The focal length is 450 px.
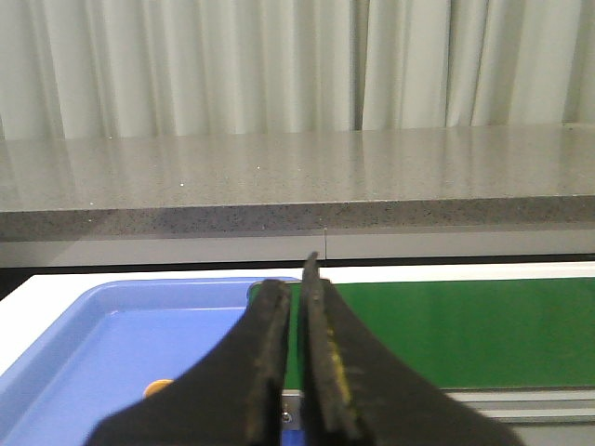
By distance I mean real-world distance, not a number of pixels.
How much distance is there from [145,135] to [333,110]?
0.50 metres

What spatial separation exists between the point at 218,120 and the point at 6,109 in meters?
0.54

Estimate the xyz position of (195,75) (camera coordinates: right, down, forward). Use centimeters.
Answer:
(-25.9, -32.0, 115.7)

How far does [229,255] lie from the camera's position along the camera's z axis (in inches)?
25.12

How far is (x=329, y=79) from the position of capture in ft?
3.73

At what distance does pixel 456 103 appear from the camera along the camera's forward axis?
113.7 cm

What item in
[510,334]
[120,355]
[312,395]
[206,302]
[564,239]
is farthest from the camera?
[564,239]

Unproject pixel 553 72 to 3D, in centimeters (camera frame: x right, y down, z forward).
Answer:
(61.9, -31.4, 111.4)

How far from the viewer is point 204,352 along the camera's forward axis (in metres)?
0.46

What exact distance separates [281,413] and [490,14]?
118.6cm

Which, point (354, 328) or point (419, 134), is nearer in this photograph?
point (354, 328)

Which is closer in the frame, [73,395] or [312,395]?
[312,395]

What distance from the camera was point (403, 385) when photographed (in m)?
0.07

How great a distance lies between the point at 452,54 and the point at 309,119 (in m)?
0.38

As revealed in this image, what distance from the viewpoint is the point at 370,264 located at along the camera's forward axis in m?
0.64

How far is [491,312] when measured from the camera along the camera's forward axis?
0.38 meters

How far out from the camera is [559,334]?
348 millimetres
